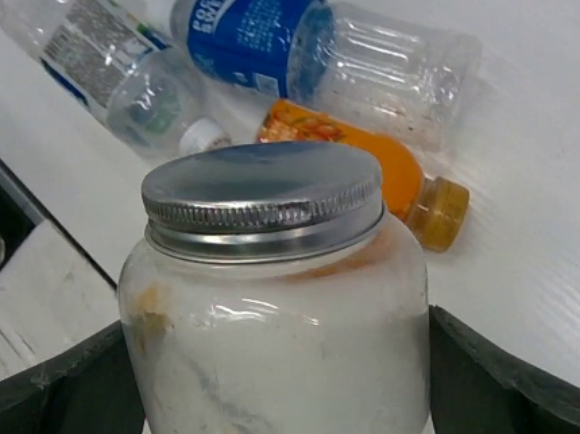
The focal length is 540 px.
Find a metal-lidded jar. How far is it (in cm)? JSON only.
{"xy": [269, 328], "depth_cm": 9.9}
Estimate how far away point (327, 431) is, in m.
0.11
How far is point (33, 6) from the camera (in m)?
0.34
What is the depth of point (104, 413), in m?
0.11
